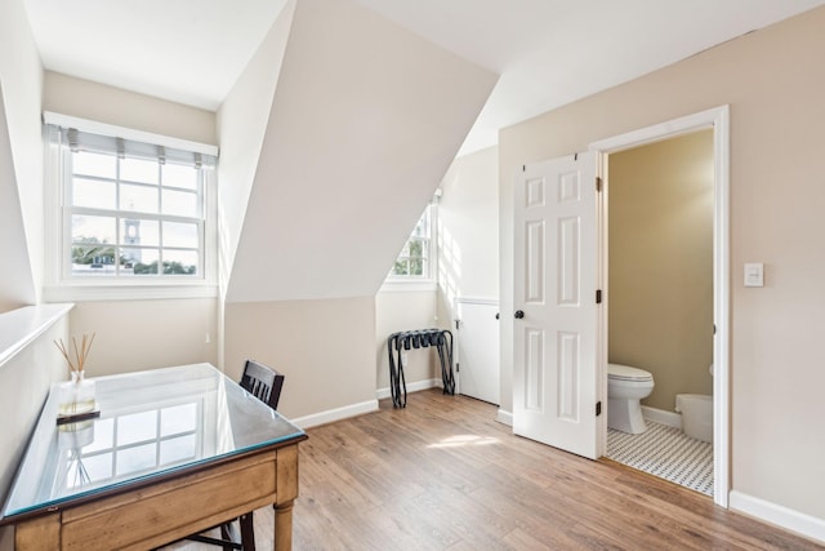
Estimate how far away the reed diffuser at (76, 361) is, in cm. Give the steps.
Edges: (73, 337), (77, 421)
Actual size ≈ 29.4 cm
Size in pixels = sqrt((77 - 73)^2 + (421 - 337)^2) = 84 px
Focal length ≈ 390 px
Depth = focal length * actual size / size in pixels = 390 * 29.4 / 84 = 136.5 cm
